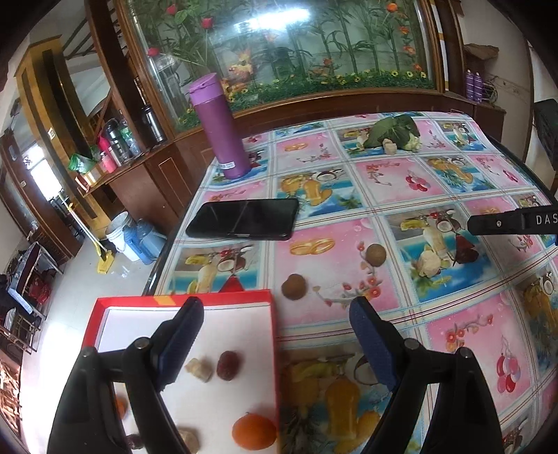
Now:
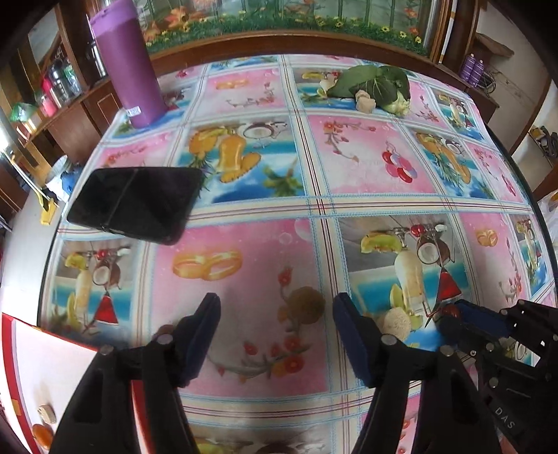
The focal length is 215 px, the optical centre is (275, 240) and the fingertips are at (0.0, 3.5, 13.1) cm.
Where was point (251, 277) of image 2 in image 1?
[341, 249]
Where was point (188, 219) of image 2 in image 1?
[294, 226]
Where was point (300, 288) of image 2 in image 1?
[371, 250]
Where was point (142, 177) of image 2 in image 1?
[254, 204]
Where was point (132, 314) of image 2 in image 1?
[259, 282]
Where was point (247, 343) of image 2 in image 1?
[344, 284]
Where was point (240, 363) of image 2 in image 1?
[341, 296]
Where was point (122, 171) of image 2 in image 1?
[235, 202]
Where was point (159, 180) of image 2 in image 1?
[268, 204]
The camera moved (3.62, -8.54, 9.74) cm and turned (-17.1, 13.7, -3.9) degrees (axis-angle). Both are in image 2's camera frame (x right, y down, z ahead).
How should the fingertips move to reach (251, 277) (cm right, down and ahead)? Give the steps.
Match in image 1: (341, 249)
Lens distortion: small
Corrected for the turn = (341, 249) rotated by (17.1, -13.7, 3.9) degrees = (290, 187)
Parallax in y = 187 - 277 = -90 px
Pixels from centre = 187 - 240 = -53 px
Depth = (focal length * move down - pixels from centre * move ahead) / parallax = (215 * (-8.54) - (-53) * 9.74) / (-90) = (-1836.1 - (-516.22)) / (-90) = -1319.88 / (-90) = 14.7 cm
Right of the camera = (x - centre x) * depth / focal length = (251 - 275) * 14.7 / 215 = -1.6 cm
Down from the camera = (y - centre y) * depth / focal length = (277 - 240) * 14.7 / 215 = 2.5 cm
Offset = (right, down, depth) - fingertips = (-1.6, 2.5, 14.7) - (0.0, 3.5, 13.1) = (-1.6, -1.0, 1.6) cm
Would the fingertips close on that exact spot? no
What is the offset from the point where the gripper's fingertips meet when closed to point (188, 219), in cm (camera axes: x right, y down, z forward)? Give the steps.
Match in image 1: (294, 226)
Lens distortion: small
Corrected for the turn = (294, 226) rotated by (17.1, -13.7, 3.9) degrees = (245, 157)
Parallax in y = 157 - 219 = -62 px
Pixels from centre = 157 - 240 = -83 px
Depth = (focal length * move down - pixels from centre * move ahead) / parallax = (215 * (-8.54) - (-83) * 9.74) / (-62) = (-1836.1 - (-808.42)) / (-62) = -1027.68 / (-62) = 16.6 cm
Right of the camera ~ -7.2 cm
Down from the camera ~ -1.8 cm
Offset = (right, down, depth) - fingertips = (-7.2, -1.8, 16.6) - (0.0, 3.5, 13.1) = (-7.2, -5.3, 3.5) cm
Would the fingertips close on that exact spot? no
